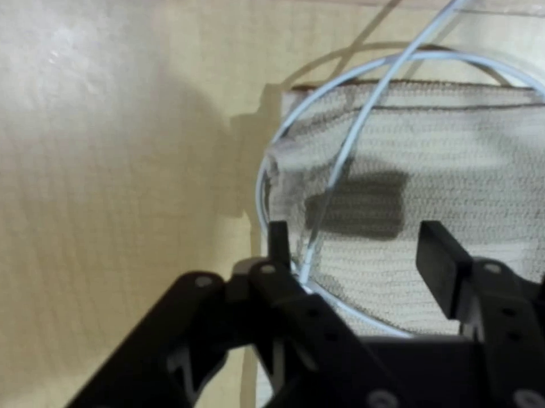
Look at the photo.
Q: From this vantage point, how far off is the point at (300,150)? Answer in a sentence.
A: I'd say 17.9 cm.
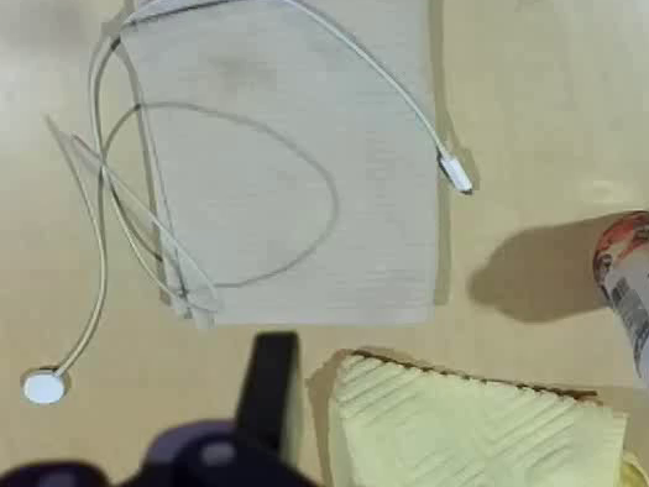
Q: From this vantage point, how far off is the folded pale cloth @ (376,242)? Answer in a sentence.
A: I'd say 60.1 cm.
